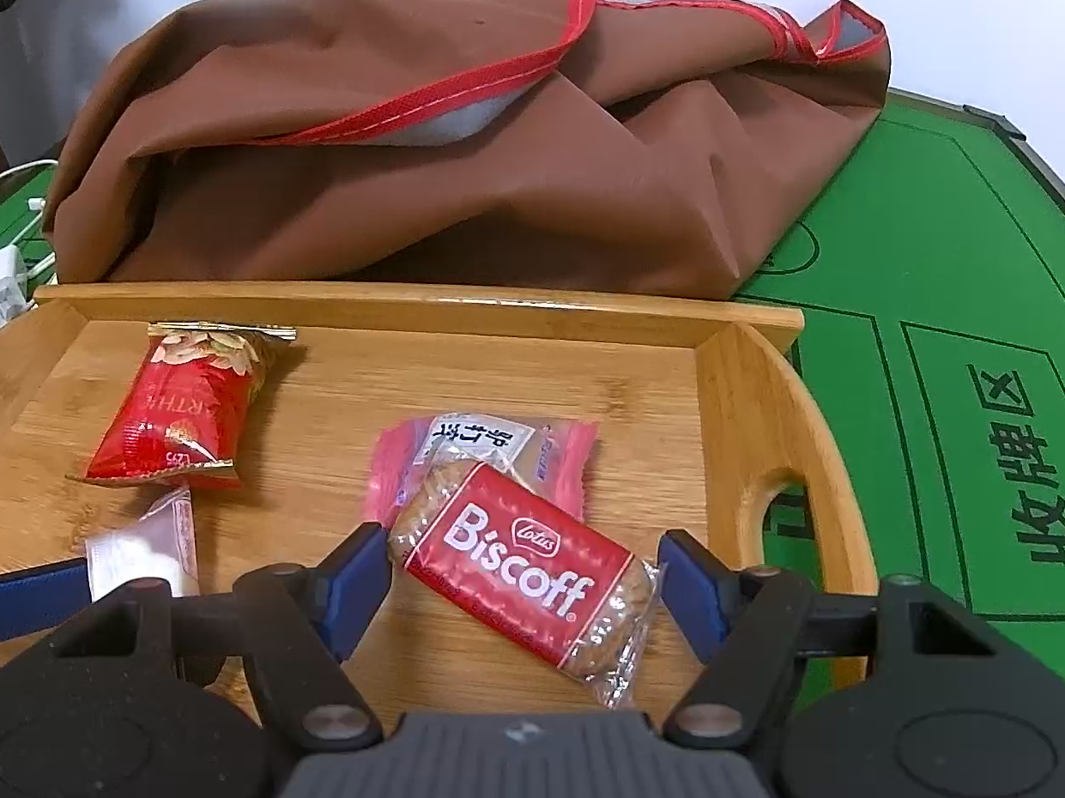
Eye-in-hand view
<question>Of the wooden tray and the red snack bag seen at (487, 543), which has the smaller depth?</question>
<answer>red snack bag</answer>
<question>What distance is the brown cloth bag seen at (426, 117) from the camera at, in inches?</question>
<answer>8.3</answer>
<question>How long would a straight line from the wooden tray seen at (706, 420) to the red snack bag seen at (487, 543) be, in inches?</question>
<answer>3.8</answer>
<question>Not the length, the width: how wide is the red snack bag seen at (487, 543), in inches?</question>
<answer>1.3</answer>
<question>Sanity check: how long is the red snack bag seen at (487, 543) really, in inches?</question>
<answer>2.8</answer>
